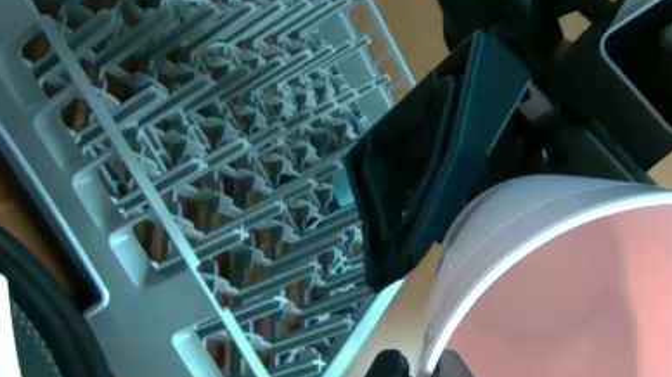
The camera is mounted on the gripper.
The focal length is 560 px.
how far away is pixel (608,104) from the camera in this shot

Somewhere near 172 mm.

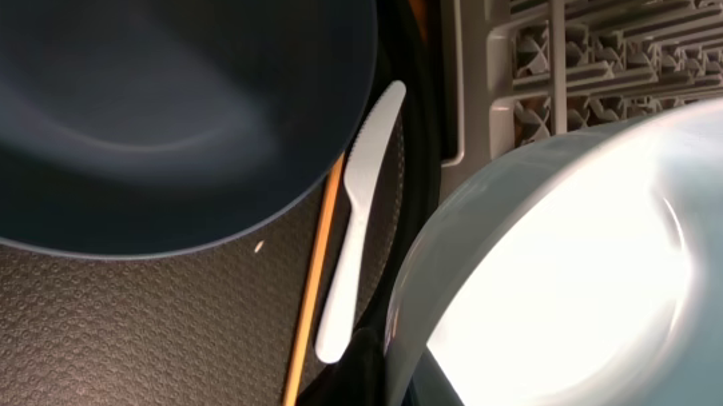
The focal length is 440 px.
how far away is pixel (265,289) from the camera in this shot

Somewhere near 243 mm.

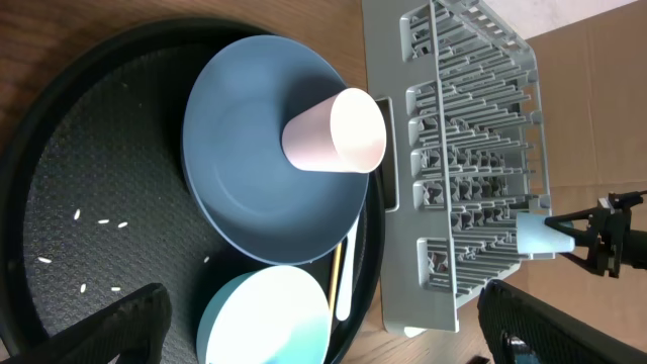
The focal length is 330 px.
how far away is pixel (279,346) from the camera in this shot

Somewhere near 314 mm.

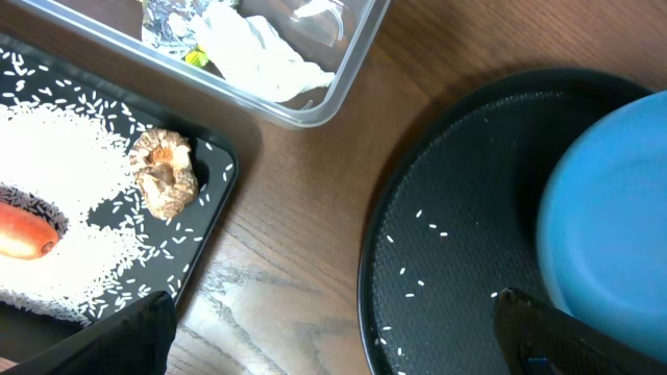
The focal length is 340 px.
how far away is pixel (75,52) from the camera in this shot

Somewhere near 252 mm.

